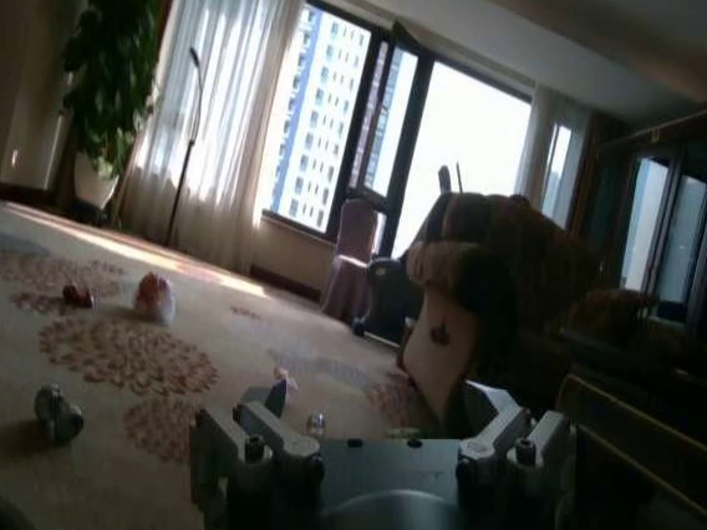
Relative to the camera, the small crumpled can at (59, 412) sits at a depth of 0.88 meters.
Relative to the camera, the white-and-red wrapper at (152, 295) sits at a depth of 1.77 meters.
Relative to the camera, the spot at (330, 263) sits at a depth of 4.17 meters.
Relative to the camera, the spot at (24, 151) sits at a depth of 3.07 meters.
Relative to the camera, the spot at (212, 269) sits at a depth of 3.52 meters.
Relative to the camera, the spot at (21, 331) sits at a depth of 1.26 meters.
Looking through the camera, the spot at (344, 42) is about 4.26 meters away.
